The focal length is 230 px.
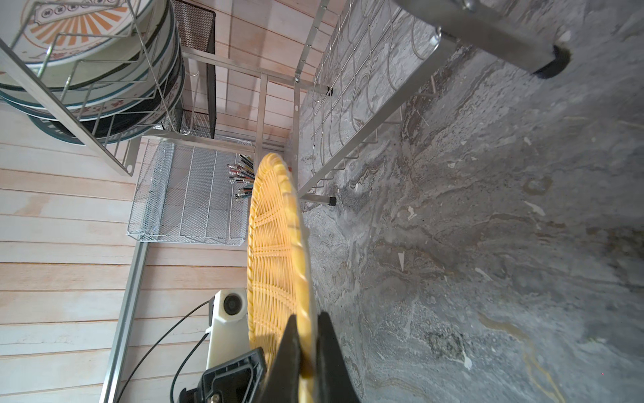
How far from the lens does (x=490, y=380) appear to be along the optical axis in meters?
0.16

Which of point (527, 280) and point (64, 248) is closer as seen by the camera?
point (527, 280)

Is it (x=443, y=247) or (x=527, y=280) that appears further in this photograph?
(x=443, y=247)

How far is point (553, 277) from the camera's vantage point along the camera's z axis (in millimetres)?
132

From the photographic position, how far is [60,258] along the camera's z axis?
0.64 m

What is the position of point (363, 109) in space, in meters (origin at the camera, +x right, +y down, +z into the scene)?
(0.090, -0.129, 0.354)

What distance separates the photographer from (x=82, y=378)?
0.58m

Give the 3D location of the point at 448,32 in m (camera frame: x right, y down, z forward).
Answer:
(0.077, -0.084, 0.122)

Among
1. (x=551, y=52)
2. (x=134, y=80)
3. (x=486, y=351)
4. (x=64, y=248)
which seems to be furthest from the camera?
(x=64, y=248)

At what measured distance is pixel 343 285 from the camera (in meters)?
0.36

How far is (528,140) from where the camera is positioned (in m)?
0.15

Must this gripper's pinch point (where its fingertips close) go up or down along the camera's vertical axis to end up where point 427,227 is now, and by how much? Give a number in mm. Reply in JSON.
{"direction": "up", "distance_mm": 23}

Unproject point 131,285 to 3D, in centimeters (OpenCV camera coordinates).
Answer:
(-49.7, 23.4, 64.3)

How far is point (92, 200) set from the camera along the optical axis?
69.9cm

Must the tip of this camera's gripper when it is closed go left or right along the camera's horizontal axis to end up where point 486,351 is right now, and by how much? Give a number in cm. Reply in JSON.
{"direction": "right", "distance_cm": 13.0}

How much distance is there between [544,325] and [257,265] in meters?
0.20

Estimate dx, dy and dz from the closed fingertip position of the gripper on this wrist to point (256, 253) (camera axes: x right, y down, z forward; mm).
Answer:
(-46, -1, 118)

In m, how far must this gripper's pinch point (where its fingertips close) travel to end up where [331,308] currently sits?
0.33

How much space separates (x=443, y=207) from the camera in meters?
0.20

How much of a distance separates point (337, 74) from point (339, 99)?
64 millimetres

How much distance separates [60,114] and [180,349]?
2.272 ft

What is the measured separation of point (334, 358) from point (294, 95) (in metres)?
0.44

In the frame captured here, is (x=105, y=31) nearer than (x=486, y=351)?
No

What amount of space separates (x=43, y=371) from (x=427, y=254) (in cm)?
91.9

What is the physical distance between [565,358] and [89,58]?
39.0 cm

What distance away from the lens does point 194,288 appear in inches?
28.17

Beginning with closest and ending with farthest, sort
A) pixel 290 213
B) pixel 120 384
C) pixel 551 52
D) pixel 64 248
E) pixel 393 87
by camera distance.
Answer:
pixel 290 213
pixel 551 52
pixel 393 87
pixel 120 384
pixel 64 248
